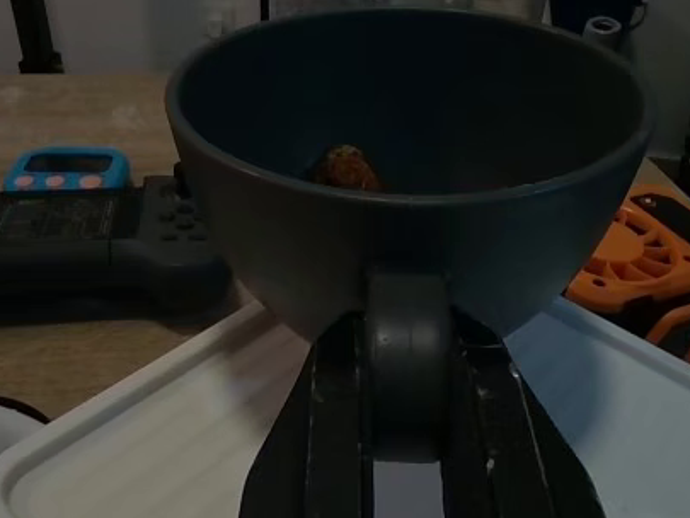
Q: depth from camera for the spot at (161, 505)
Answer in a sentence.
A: It's roughly 145 mm from the lens.
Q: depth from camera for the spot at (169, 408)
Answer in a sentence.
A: It's roughly 167 mm from the lens.
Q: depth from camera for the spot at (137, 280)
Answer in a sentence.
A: It's roughly 327 mm from the lens.
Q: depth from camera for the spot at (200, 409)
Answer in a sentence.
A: It's roughly 166 mm from the lens.
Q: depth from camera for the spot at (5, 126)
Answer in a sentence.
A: It's roughly 504 mm from the lens.
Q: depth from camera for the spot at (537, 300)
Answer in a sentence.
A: It's roughly 132 mm from the lens.
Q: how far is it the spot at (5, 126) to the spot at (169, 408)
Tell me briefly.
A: 412 mm
